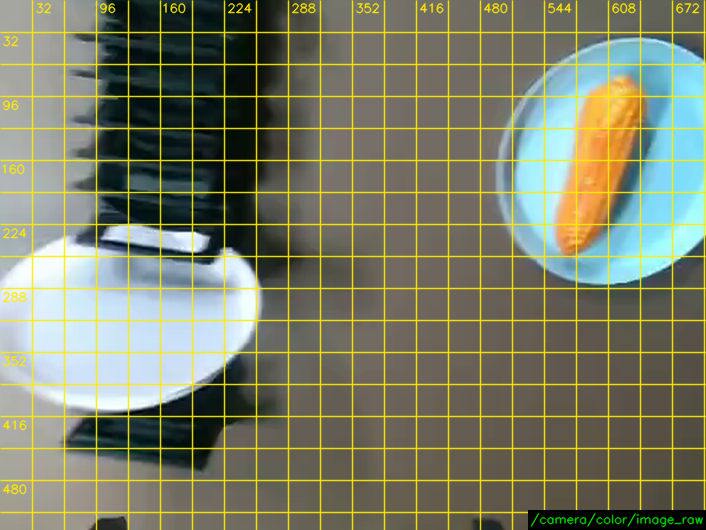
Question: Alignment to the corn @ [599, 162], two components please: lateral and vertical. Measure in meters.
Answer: right by 0.201, then up by 0.140

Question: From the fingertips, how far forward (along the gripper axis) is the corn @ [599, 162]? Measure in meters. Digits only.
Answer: 0.287

